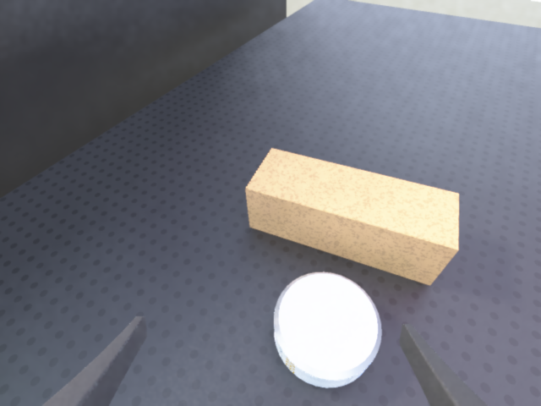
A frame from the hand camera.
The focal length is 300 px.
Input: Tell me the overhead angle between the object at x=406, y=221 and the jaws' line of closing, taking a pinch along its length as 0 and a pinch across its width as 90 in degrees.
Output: 21 deg
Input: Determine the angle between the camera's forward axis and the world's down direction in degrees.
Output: 42 deg
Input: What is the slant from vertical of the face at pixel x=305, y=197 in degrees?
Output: 90 deg
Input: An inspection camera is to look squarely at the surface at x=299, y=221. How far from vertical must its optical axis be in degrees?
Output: 90 deg
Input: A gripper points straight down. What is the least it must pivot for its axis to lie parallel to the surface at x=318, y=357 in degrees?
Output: 90 deg
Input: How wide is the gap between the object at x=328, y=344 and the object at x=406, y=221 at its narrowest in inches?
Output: 1.5 in
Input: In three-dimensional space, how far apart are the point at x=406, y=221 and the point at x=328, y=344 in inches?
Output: 4.9 in
